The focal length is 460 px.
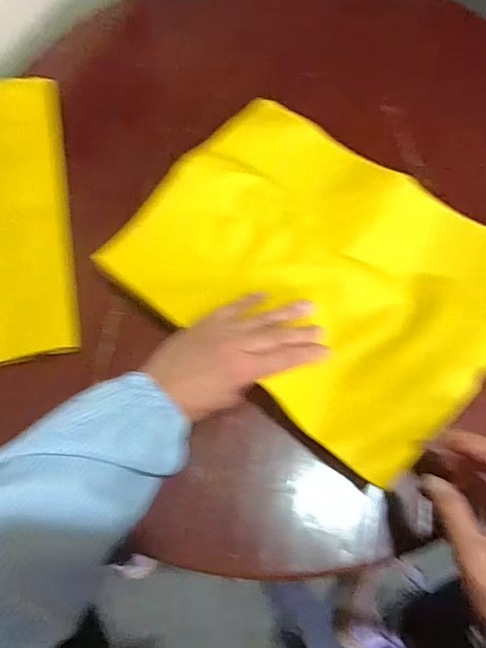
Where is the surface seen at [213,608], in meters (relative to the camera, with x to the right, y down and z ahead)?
(-0.058, 0.555, 0.811)

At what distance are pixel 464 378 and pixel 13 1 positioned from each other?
710 mm

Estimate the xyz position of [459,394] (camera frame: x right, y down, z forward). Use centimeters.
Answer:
(19.0, 6.8, 42.0)

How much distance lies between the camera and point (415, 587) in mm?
668

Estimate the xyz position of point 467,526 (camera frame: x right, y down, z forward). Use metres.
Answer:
(0.166, 0.154, 0.336)

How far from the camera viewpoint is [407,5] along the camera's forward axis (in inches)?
26.29

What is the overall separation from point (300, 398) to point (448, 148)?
426mm

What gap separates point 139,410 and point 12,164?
36.8 centimetres

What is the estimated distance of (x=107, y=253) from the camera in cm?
47.1

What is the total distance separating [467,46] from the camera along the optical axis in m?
0.63

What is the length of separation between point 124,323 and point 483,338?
0.34 metres

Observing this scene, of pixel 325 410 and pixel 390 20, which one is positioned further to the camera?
pixel 390 20

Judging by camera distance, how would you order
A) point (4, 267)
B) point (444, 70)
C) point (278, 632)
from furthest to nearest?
point (278, 632), point (444, 70), point (4, 267)

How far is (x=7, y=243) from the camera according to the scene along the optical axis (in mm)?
513

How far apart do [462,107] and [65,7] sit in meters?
0.56

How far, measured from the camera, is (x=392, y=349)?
44.2 centimetres

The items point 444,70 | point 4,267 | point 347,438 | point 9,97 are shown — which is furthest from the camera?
point 444,70

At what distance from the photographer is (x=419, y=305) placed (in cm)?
44.7

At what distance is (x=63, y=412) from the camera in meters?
0.32

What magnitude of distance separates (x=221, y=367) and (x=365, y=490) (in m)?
0.18

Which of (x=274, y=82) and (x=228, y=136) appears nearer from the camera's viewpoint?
(x=228, y=136)

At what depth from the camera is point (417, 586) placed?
0.67m
